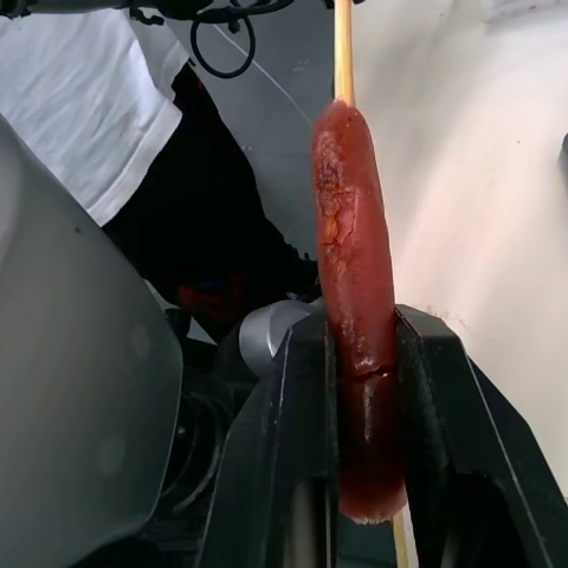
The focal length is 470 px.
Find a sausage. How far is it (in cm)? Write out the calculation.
Pixel: (352, 262)
Endpoints: (341, 99), (377, 522)
Span in the image = √((377 - 341)² + (522 - 99)²) = 425 px
Physical span ≈ 8.2 cm
Depth = focal length × physical span / span in the image = 470 × 8.2 / 425 = 9.1 cm
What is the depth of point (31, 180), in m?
0.19
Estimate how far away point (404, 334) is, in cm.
8.2
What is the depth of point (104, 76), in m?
0.49
